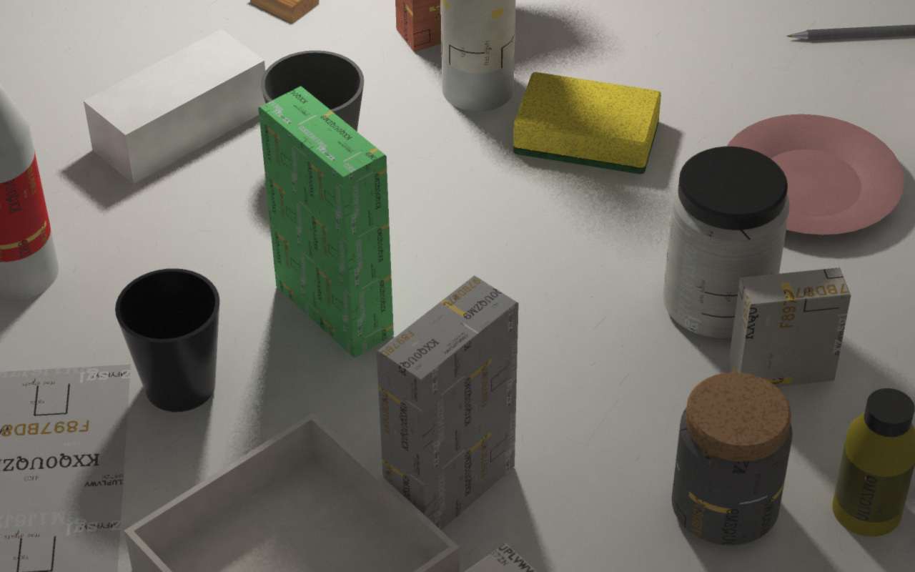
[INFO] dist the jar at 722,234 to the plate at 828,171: 0.24 meters
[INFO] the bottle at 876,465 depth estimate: 1.23 meters
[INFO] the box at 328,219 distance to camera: 1.32 meters
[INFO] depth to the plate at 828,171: 1.53 meters
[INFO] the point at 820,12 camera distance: 1.68 meters
